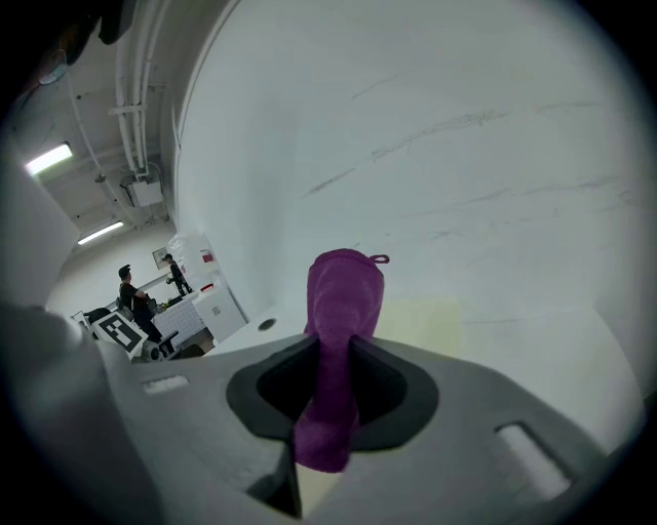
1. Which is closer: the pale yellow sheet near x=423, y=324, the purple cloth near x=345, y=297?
the purple cloth
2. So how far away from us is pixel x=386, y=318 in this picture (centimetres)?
27.2 centimetres
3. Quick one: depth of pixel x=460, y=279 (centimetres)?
20.1 centimetres
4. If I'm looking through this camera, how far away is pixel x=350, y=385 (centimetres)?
9.0 centimetres
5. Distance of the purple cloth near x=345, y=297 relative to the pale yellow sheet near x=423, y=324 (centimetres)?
22.4 centimetres
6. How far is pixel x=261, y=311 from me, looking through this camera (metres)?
0.811 metres
